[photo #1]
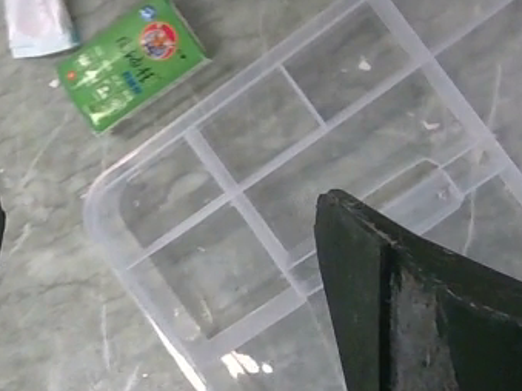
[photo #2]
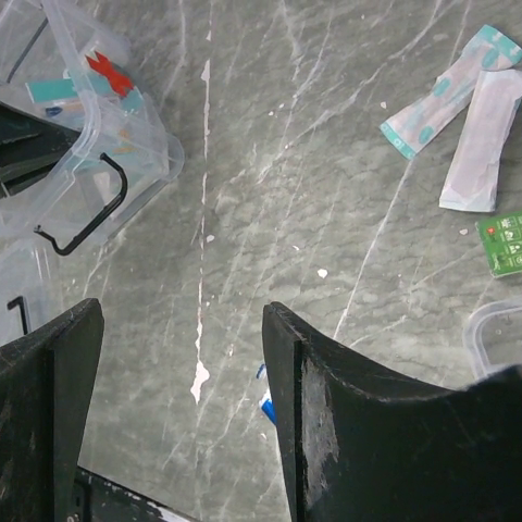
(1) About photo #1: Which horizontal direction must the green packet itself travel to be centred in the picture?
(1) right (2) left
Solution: 1
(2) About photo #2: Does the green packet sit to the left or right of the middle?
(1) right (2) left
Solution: 1
